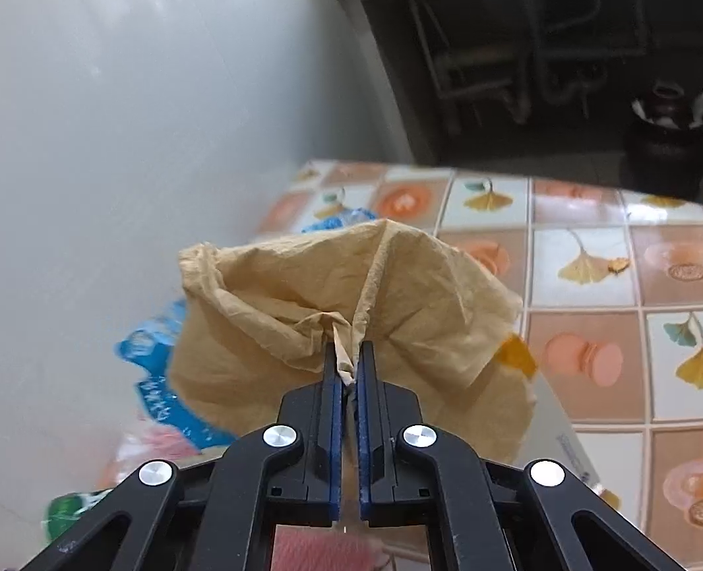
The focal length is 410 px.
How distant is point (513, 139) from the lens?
1.310 m

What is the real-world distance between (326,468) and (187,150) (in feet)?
1.530

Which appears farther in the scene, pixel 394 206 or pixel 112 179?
pixel 394 206

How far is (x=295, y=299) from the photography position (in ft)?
0.485

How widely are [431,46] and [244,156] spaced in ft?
3.185

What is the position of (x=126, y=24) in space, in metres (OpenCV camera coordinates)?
(-0.260, -0.294, 0.339)

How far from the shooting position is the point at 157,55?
386mm

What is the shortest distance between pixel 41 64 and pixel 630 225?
58.0cm

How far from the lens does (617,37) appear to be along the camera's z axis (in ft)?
2.626

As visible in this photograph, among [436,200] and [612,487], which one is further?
[436,200]

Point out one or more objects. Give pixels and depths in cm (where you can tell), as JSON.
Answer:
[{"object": "table", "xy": [674, 419], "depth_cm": 19.0}, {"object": "crumpled tan paper napkin", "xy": [344, 313]}]

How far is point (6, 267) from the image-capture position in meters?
0.256

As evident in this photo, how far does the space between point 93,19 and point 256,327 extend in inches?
16.56

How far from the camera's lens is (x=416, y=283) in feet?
0.451

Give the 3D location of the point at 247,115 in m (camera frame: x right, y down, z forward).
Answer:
(-0.154, -0.248, 0.546)

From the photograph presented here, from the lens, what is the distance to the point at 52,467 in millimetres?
279

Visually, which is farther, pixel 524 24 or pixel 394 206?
pixel 524 24

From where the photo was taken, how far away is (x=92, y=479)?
0.318m
